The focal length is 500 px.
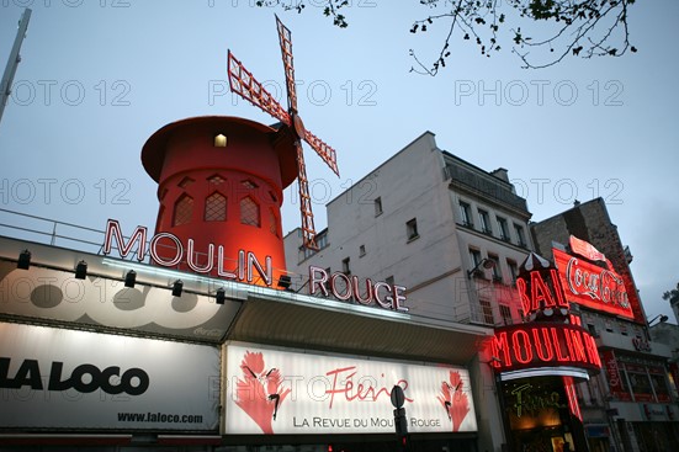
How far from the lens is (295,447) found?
12087 mm

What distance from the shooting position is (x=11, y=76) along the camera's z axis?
35.7 feet

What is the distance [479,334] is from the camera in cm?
1650

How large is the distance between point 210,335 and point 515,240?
50.3 ft

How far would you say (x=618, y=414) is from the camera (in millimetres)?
21604

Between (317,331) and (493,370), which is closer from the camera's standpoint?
(317,331)

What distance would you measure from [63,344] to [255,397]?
14.0ft

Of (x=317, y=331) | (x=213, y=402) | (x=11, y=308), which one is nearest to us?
(x=11, y=308)

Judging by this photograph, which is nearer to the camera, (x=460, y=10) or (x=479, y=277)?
(x=460, y=10)

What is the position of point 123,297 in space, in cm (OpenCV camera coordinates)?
(-435, 144, 1001)

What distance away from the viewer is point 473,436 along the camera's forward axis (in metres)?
16.1

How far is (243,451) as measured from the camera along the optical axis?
1127cm

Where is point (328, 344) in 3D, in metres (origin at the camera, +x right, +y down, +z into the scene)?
(-0.30, 3.18, 13.47)

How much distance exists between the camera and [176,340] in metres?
10.9

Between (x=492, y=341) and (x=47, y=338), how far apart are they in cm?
1352

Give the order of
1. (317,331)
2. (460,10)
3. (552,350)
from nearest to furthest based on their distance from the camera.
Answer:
1. (460,10)
2. (317,331)
3. (552,350)

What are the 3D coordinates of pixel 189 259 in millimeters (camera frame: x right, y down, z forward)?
(-3309, 731, 10950)

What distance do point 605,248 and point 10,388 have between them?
28385 mm

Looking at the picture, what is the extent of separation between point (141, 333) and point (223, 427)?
272 centimetres

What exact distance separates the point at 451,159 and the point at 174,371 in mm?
14609

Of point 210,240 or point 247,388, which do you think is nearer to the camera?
point 247,388

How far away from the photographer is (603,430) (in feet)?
67.0

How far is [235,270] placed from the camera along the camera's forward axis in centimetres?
1204
